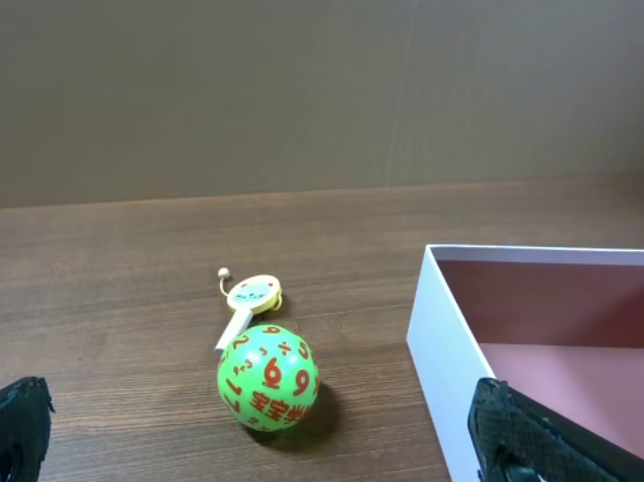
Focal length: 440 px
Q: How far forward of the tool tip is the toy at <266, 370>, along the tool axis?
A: Approx. 127 millimeters.
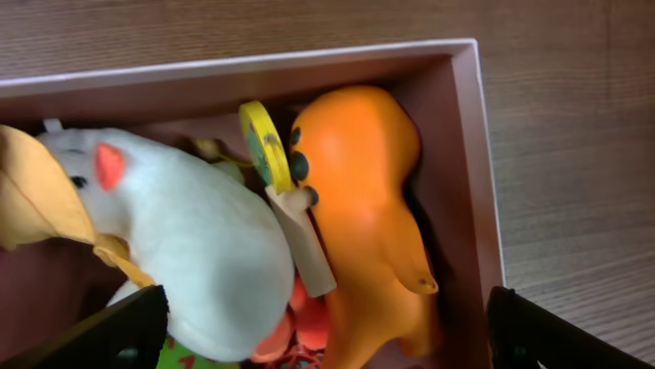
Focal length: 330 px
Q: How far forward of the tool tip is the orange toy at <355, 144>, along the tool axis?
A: Approx. 72 millimeters.
